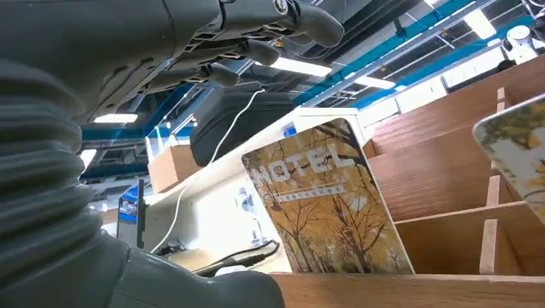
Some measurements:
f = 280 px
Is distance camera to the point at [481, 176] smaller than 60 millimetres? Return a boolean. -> False
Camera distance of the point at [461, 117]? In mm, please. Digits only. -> 189
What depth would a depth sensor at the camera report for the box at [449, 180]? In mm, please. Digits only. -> 155
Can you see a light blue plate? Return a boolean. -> False
